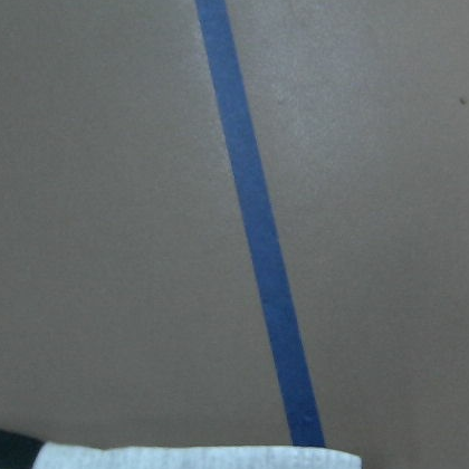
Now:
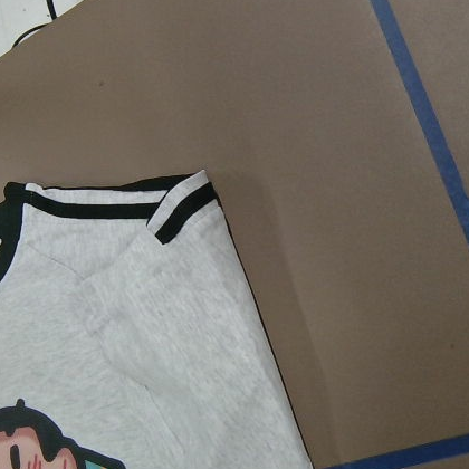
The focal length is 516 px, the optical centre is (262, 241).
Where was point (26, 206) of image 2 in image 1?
out of view
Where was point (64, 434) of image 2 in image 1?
out of view
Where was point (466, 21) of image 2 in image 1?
[387, 226]
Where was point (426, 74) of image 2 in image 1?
[306, 306]
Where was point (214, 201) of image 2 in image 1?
out of view
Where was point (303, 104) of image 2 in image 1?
[65, 305]
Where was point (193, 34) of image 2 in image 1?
out of view
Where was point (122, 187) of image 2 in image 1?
out of view
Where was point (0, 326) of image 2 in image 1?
out of view
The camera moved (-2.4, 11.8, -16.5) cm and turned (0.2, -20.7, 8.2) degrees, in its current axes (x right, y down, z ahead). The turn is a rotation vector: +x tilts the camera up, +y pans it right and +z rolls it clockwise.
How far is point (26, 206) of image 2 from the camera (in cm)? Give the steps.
Match in image 1: out of view, so can't triangulate
Depth ≈ 41.7 cm
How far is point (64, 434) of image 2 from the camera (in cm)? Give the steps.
Match in image 1: out of view, so can't triangulate
Depth ≈ 38.9 cm
